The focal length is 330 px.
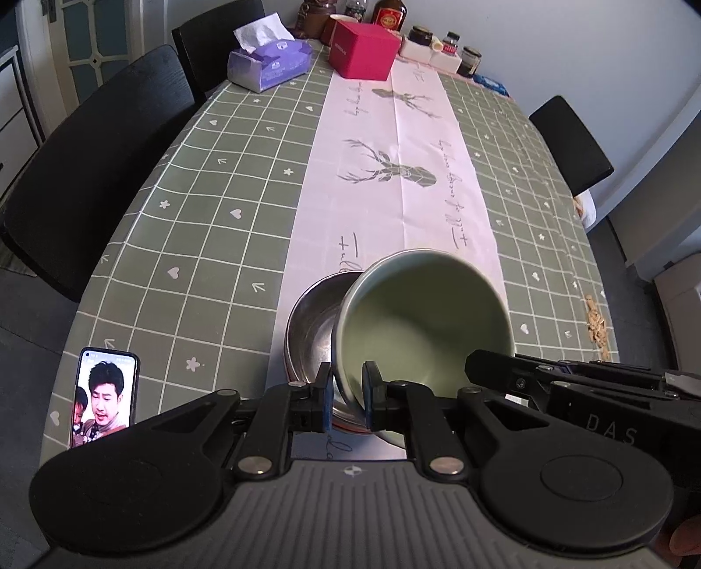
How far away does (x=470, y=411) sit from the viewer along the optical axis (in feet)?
0.28

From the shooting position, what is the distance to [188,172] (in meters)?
0.39

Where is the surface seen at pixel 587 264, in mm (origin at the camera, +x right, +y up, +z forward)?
(467, 57, 524)

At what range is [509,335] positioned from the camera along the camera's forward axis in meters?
0.16

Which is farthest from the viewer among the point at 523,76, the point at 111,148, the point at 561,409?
the point at 523,76

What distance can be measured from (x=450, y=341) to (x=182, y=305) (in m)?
0.27

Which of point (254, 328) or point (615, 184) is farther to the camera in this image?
point (615, 184)

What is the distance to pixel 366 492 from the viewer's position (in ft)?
0.17

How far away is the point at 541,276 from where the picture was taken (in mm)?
464

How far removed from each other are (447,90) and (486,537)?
37.07 inches

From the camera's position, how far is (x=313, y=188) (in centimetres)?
42.8

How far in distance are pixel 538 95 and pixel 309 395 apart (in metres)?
1.31

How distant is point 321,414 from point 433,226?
0.39 meters

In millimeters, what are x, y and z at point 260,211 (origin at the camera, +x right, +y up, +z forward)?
(-115, 102, 388)

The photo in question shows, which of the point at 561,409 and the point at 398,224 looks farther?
the point at 398,224

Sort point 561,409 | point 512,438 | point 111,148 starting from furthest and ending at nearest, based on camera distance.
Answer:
1. point 111,148
2. point 561,409
3. point 512,438

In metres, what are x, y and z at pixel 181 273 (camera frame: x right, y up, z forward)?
(-0.187, 0.021, 0.324)

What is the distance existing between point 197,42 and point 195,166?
334 mm

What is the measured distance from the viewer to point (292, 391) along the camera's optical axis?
0.340 ft

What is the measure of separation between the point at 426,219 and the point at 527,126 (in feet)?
2.12

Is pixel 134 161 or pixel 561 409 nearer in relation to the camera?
pixel 561 409

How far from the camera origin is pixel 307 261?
37.2 centimetres

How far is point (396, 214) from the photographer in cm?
44.1
